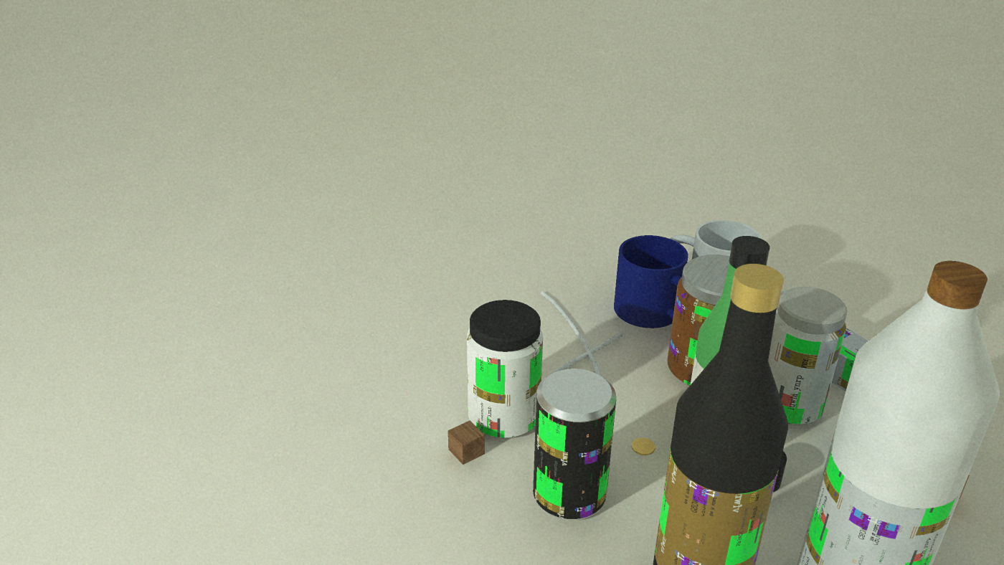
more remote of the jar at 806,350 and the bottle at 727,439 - the jar
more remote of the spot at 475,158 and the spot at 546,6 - the spot at 546,6
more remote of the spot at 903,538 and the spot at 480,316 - the spot at 480,316
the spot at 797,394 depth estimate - 33.9 inches
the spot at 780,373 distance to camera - 33.8 inches
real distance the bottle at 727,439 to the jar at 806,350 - 11.1 inches
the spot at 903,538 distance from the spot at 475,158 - 36.3 inches
